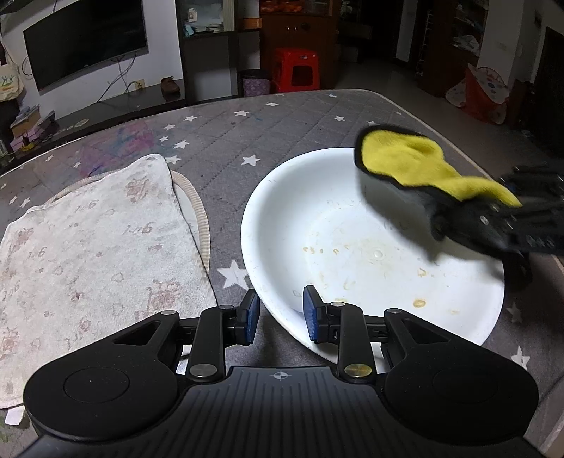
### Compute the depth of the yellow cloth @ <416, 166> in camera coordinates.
Around 186 mm.

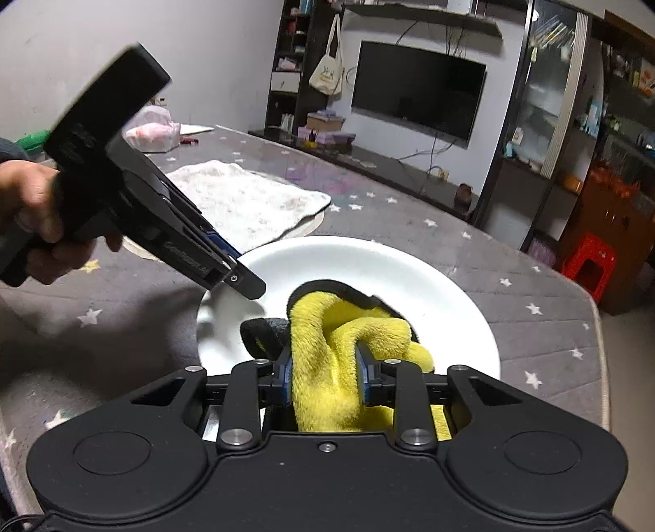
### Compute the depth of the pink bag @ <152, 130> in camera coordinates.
Around 585 mm.

